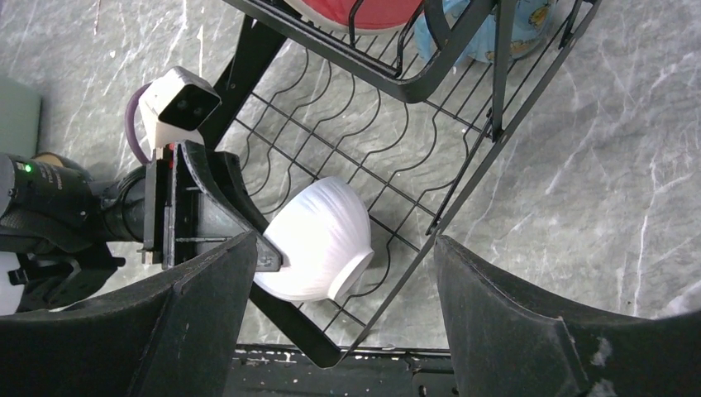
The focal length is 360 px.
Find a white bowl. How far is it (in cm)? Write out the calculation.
Position in the image: (317, 231)
Edges: (274, 296), (360, 198)
Size in the image = sqrt((360 - 274)^2 + (296 - 198)^2) = 130 px
Physical size ≈ 10.7 cm
Distance from the camera = focal length * physical size / size in the image = 360 * 10.7 / 130 = 29.6 cm
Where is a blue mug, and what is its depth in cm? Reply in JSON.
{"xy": [536, 25], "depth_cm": 29.1}
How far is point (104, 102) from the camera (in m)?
0.56
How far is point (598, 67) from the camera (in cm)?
33.0
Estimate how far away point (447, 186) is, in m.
0.34
